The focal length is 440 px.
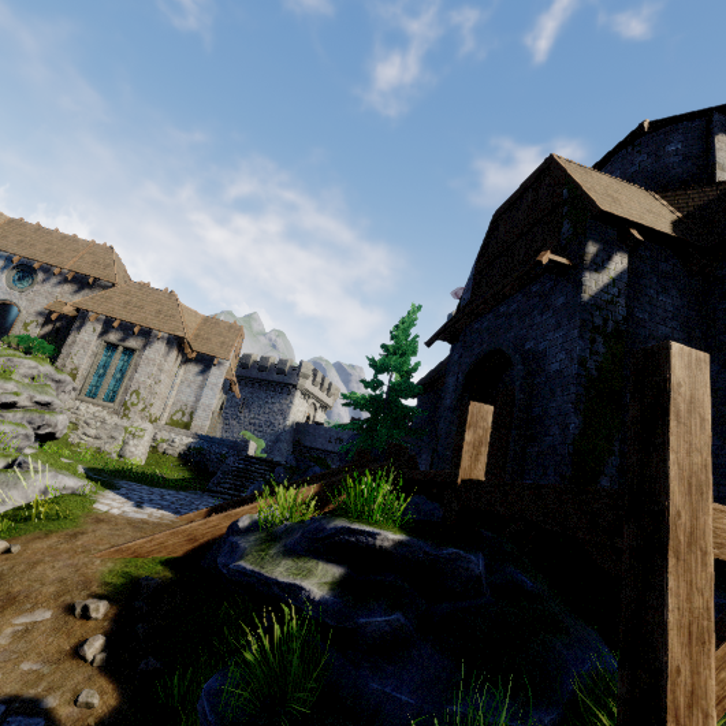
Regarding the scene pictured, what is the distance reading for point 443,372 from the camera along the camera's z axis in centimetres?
2263

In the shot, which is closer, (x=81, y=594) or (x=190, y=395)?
(x=81, y=594)

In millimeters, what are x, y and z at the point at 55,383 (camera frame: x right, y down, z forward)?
(-16141, 1049, 22496)

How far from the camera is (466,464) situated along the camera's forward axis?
227 inches

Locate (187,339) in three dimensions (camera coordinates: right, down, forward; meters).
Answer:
(-11.08, -1.49, 27.20)

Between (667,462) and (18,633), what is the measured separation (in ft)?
23.8

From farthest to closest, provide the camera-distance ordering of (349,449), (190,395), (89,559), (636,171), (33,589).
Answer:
(190,395), (349,449), (636,171), (89,559), (33,589)

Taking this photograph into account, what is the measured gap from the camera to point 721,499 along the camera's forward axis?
8234 millimetres

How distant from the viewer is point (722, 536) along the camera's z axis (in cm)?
290

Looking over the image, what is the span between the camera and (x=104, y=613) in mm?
5882

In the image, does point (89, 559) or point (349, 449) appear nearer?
point (89, 559)

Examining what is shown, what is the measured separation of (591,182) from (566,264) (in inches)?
127

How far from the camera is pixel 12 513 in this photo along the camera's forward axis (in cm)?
885

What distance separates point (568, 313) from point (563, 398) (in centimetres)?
181

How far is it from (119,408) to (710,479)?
92.1 ft

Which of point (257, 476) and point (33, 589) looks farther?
point (257, 476)

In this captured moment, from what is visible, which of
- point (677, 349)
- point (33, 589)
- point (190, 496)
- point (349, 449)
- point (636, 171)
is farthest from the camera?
point (349, 449)

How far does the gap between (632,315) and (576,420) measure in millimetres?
2856

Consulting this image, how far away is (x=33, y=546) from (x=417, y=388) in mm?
17336

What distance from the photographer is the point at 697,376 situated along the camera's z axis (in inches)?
123

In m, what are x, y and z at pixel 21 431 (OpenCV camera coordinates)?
(-10.17, 2.01, 12.79)

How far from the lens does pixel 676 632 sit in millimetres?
2657

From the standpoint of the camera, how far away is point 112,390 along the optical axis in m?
25.7
